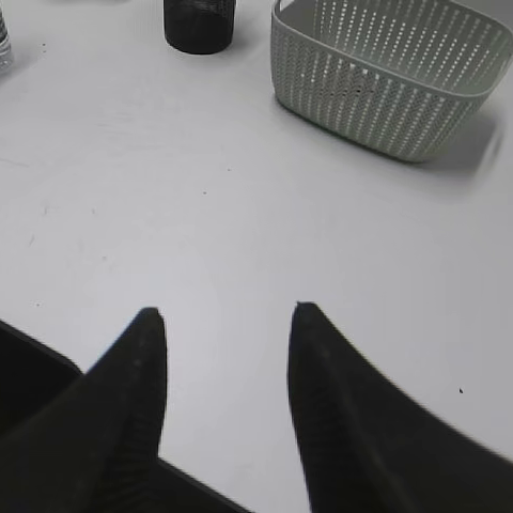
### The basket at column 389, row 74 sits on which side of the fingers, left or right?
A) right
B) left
A) right

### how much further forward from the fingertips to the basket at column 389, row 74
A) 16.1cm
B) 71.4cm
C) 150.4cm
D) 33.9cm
D) 33.9cm

